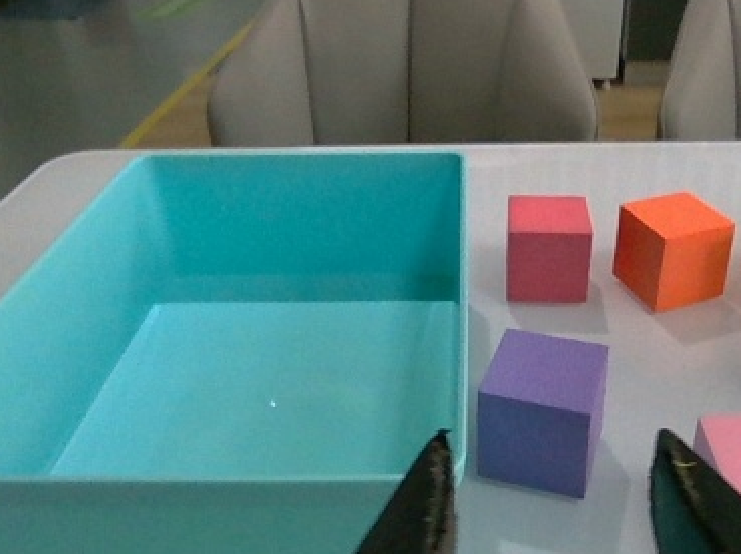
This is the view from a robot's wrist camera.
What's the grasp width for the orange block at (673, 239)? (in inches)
3.0
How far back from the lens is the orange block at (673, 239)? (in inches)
21.2
